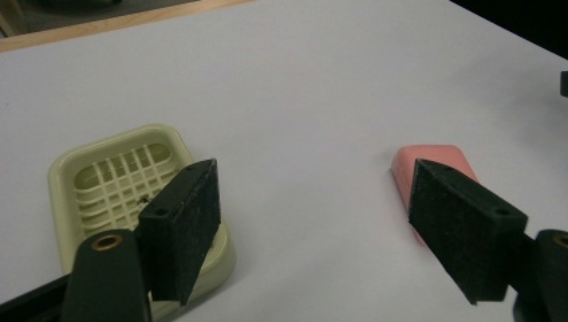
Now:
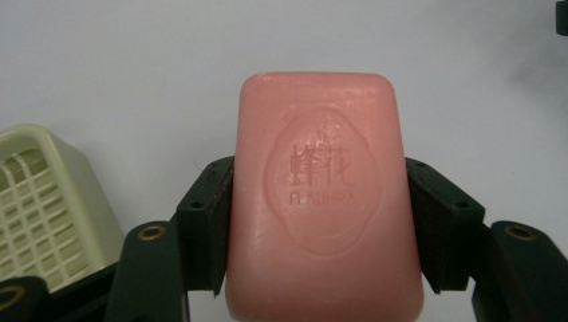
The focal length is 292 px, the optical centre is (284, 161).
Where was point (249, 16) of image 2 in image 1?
[312, 67]
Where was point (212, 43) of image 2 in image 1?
[284, 83]
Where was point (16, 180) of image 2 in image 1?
[143, 165]
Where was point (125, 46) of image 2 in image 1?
[215, 78]
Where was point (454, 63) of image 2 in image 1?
[476, 116]
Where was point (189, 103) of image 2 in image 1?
[268, 125]
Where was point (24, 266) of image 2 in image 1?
hidden
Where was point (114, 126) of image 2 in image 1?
[209, 136]
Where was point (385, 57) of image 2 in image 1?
[421, 106]
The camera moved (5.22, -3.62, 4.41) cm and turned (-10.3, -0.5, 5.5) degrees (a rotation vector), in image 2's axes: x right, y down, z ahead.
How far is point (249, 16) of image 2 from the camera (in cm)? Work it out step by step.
In image 1: (312, 67)
Lens distortion: small
Corrected for the turn = (312, 67) rotated by (10.3, 0.5, -5.5) degrees = (304, 2)
Disparity in x = 304 - 249 = 55 px
Pixels from centre = 304 - 284 = 20 px
Depth = (focal length * move right - pixels from centre * move ahead) / disparity = (292 * 5.22 - 20 * 4.41) / 55 = (1524.24 - 88.2) / 55 = 1436.04 / 55 = 26.1 cm
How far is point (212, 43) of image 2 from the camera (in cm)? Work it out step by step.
In image 1: (284, 83)
Lens distortion: small
Corrected for the turn = (284, 83) rotated by (10.3, 0.5, -5.5) degrees = (276, 24)
Disparity in x = 276 - 212 = 64 px
Pixels from centre = 276 - 284 = -8 px
Depth = (focal length * move right - pixels from centre * move ahead) / disparity = (292 * 5.22 - (-8) * 4.41) / 64 = (1524.24 - (-35.28)) / 64 = 1559.52 / 64 = 24.4 cm
